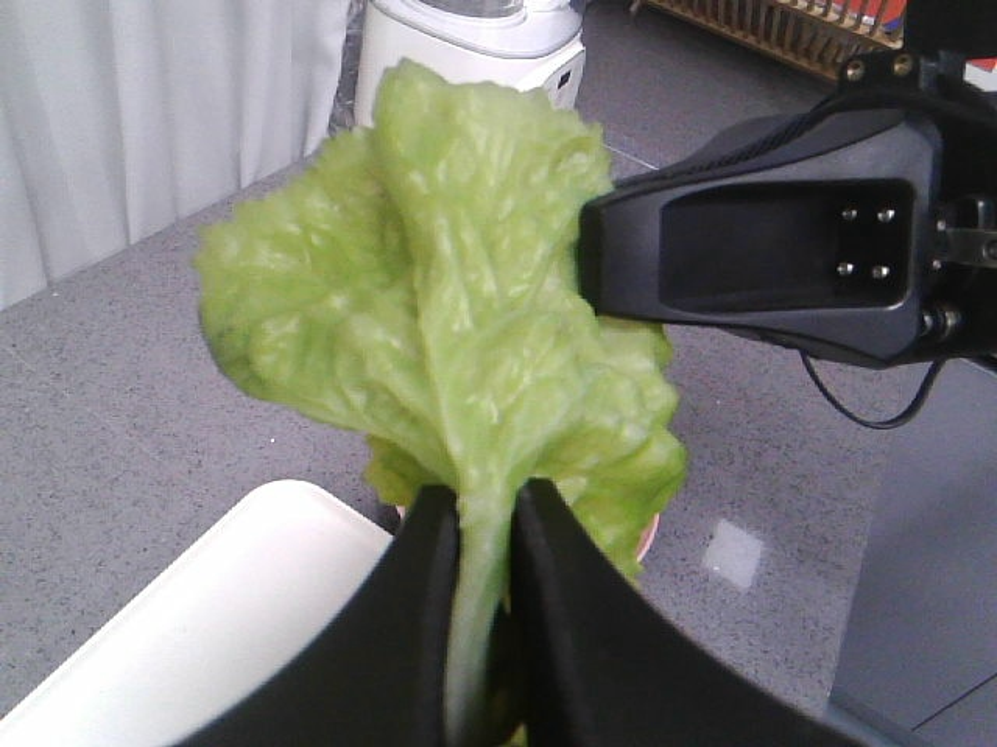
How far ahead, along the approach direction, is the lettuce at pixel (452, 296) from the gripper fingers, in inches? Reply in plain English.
Along where the gripper points, the separation between its tips and the lettuce at pixel (452, 296) is 0.6 inches.
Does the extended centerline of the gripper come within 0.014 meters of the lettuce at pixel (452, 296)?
No.
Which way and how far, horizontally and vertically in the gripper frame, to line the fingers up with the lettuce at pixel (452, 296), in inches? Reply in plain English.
To line the gripper up with the lettuce at pixel (452, 296) in its own frame, it should move 0.2 inches to the left and 1.3 inches up.
